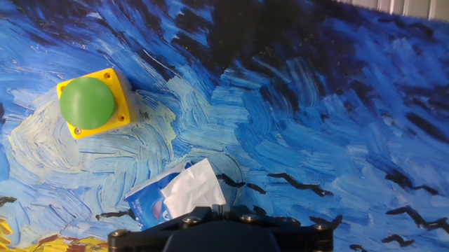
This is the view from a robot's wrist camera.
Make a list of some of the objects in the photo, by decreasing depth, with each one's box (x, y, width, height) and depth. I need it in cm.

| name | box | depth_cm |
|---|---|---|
| blue tissue packet | [125, 162, 67, 68] | 39.0 |
| green push button | [60, 77, 55, 53] | 34.8 |

